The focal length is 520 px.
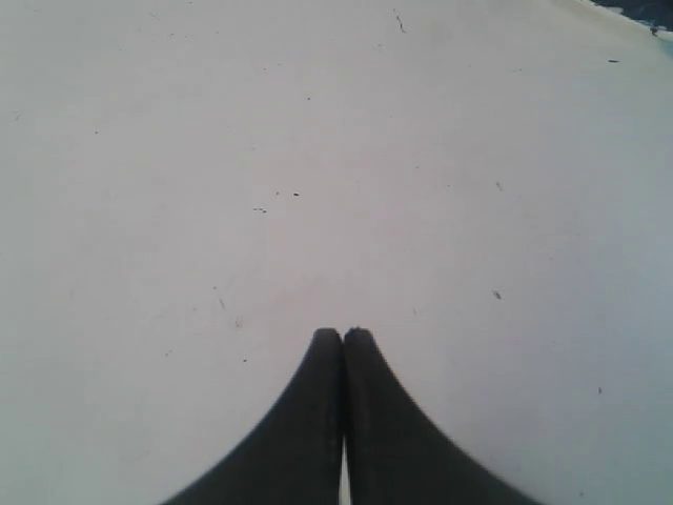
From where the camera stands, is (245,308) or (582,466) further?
(245,308)

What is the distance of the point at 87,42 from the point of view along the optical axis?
19.77 inches

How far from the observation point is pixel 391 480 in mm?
63

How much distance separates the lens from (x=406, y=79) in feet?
1.278

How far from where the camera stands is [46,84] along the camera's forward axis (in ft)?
1.507

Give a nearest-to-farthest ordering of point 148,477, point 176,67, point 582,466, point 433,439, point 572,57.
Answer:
point 433,439, point 582,466, point 148,477, point 572,57, point 176,67

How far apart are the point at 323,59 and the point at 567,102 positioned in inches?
7.44

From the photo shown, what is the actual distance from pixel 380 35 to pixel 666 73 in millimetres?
211

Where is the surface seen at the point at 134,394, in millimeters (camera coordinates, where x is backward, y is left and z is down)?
(-250, 96, 79)

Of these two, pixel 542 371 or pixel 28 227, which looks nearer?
pixel 542 371

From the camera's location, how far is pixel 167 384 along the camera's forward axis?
25.0 centimetres

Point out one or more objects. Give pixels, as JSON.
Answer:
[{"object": "dark paint", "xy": [641, 12]}]

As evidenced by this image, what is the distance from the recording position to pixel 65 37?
0.516m

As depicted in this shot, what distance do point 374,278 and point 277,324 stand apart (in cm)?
5.6

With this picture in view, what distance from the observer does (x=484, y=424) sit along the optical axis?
0.715 ft

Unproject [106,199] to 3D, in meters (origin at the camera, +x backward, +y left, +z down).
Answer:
(-0.346, 0.152, -0.020)

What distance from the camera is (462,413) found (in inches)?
8.74

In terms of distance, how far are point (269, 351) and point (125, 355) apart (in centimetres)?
7.5
